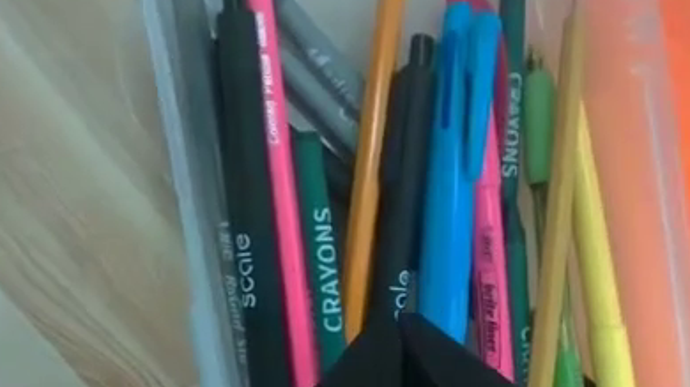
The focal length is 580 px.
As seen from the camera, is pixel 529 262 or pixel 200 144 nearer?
pixel 200 144

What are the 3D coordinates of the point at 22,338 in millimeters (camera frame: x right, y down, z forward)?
(-85, 38, 148)

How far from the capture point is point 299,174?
0.15m

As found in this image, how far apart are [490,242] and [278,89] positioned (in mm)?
72

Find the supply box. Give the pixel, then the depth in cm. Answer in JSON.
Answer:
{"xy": [183, 182], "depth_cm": 15.9}

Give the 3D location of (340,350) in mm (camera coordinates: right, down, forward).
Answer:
(-1, 40, 142)

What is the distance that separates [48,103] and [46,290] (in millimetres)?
50

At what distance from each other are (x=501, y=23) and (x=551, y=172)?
1.90 inches

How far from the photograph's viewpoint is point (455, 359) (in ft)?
0.27

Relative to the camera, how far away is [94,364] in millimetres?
152

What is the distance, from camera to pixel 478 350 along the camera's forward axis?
160mm

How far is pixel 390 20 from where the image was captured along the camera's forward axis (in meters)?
0.16

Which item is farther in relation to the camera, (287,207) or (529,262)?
(529,262)

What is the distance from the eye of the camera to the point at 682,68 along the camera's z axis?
0.21 m

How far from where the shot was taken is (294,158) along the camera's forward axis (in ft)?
0.48

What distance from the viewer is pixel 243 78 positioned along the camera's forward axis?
5.61 inches
